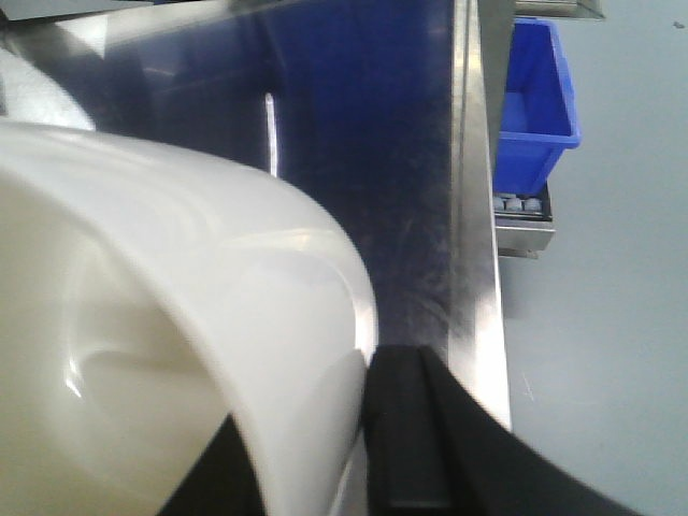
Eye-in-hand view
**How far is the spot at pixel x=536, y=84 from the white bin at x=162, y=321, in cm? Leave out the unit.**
123

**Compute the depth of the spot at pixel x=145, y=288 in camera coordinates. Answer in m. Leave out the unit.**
0.16

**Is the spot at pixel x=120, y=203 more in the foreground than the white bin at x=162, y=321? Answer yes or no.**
yes

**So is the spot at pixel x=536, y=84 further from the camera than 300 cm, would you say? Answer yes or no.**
no

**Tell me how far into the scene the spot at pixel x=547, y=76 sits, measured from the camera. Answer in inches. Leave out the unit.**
47

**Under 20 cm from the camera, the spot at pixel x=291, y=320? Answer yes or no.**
yes

